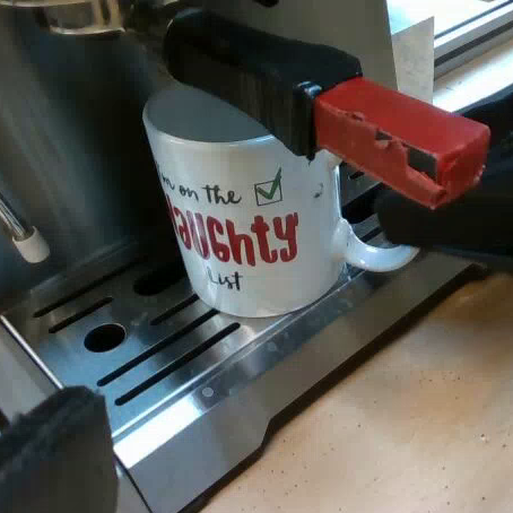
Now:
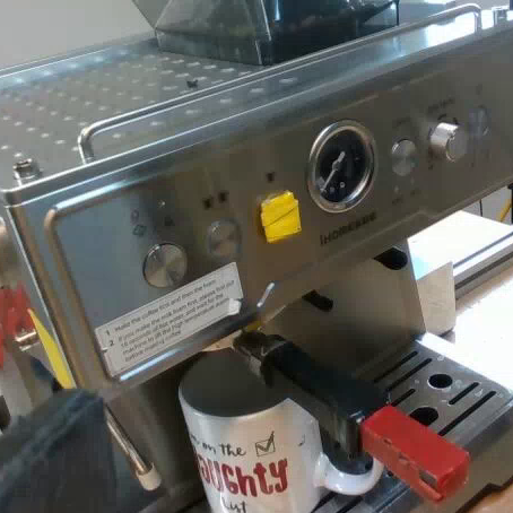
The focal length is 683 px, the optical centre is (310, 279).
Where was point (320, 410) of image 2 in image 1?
[252, 92]
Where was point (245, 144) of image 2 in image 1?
out of view
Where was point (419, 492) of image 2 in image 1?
[408, 190]
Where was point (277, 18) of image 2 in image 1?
out of view
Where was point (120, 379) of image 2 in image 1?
out of view
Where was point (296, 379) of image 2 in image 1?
[216, 50]
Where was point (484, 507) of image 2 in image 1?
[462, 298]
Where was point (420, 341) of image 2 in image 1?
hidden
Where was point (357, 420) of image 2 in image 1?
[309, 92]
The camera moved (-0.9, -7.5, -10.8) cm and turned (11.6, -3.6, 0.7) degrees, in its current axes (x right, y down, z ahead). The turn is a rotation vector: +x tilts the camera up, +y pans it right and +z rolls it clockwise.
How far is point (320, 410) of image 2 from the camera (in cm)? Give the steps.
Same point in image 1: (252, 92)
Lens distortion: small
Without the rotation = (252, 92) rotated by (-11.6, 3.6, -0.7) degrees = (295, 236)
Disparity in y = 236 - 410 = -174 px
Pixels from centre = 236 - 279 = -43 px
Depth = (focal length * move down - pixels from centre * move ahead) / disparity = (683 * (-7.5) - (-43) * (-10.8)) / (-174) = (-5122.5 - 464.4) / (-174) = -5586.9 / (-174) = 32.1 cm
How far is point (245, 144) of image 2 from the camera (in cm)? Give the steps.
Same point in image 1: out of view, so can't triangulate
Estimated depth ≈ 29.7 cm
